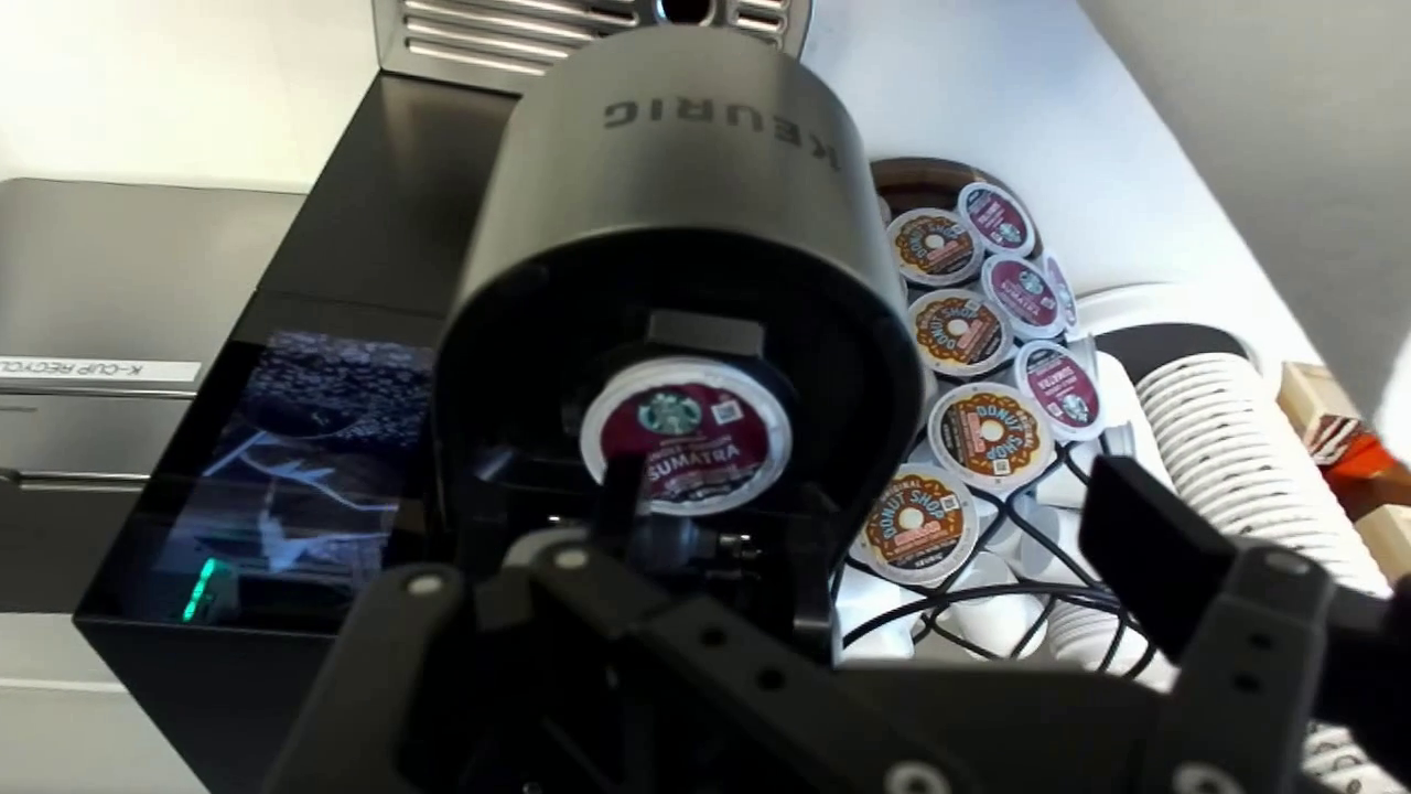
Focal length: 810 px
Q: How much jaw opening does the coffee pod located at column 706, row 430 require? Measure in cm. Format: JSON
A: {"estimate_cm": 5.0}
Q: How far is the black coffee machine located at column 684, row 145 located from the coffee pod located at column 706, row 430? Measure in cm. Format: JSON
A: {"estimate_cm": 6.4}
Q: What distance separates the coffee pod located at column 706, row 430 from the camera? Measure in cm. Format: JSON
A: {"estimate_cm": 19.0}
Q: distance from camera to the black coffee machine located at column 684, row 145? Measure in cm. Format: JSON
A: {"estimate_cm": 17.6}
